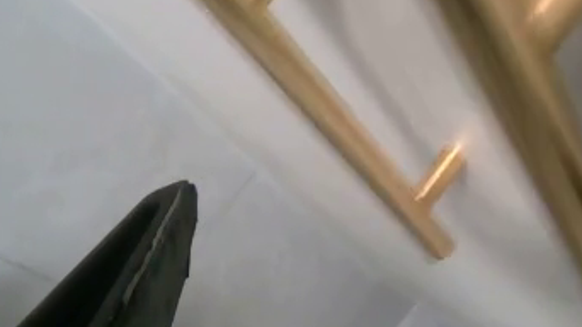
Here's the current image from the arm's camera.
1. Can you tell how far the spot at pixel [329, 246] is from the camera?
70.0cm
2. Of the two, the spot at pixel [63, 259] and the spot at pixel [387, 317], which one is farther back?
the spot at pixel [387, 317]
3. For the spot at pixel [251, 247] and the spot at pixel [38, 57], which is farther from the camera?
the spot at pixel [251, 247]
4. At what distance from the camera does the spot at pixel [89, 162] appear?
53.1cm
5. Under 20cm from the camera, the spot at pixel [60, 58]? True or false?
false
